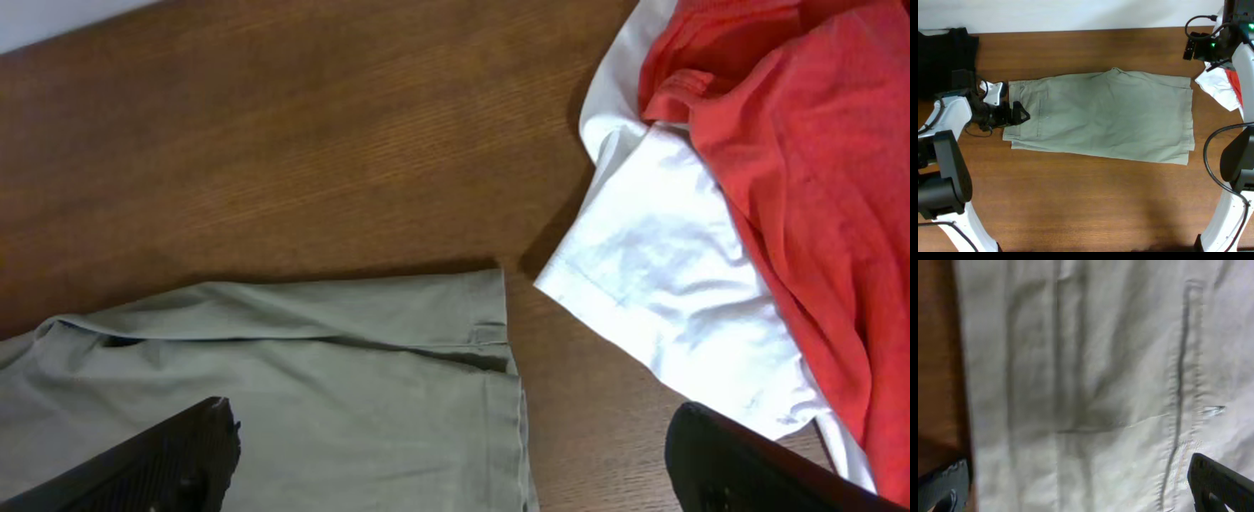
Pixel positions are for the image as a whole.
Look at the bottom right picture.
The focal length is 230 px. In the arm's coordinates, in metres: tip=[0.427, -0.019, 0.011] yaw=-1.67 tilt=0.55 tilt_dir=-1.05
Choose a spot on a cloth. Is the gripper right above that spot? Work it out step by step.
Cloth: at (1122, 365)
Going straight down, the gripper lands at: (1056, 445)
Gap right in the image: about 0.038 m
Gap up in the image: about 0.041 m
Image right, in the arm's axes = (cos(yaw), sin(yaw)) = (cos(-1.67), sin(-1.67)) = (-0.099, -0.995)
Image up, in the arm's axes = (-sin(yaw), cos(yaw)) = (0.995, -0.099)
Move = gap right * image right + gap up * image up = 0.038 * (-0.099, -0.995) + 0.041 * (0.995, -0.099) = (0.037, -0.042) m
New position = tip + move = (0.427, -0.019) + (0.037, -0.042) = (0.464, -0.061) m
Distance to move = sqrt(0.037^2 + (-0.042)^2) = 0.056 m
Lined up (within 0.02 m)? 0.056 >= 0.02, so no
